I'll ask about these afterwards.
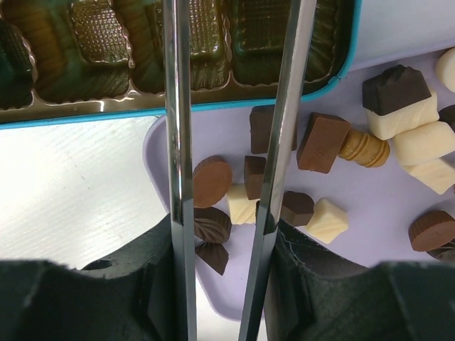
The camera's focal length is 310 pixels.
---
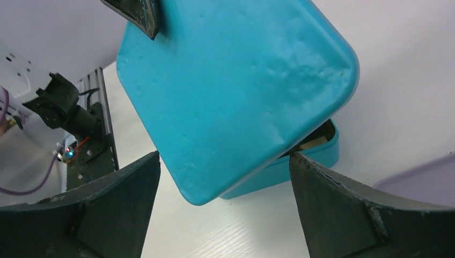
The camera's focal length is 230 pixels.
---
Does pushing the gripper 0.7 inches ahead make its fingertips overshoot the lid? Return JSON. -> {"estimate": false}
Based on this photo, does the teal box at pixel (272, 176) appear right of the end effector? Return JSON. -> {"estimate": true}
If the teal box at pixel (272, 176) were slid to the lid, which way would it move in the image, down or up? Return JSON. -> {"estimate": "up"}
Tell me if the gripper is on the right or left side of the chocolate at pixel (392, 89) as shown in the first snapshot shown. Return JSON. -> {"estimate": "left"}
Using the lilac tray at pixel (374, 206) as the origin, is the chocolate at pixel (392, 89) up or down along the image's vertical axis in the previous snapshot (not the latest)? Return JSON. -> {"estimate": "up"}
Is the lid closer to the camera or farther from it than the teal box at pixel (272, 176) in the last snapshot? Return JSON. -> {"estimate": "closer"}
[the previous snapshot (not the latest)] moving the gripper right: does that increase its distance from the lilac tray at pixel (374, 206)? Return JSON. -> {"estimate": false}
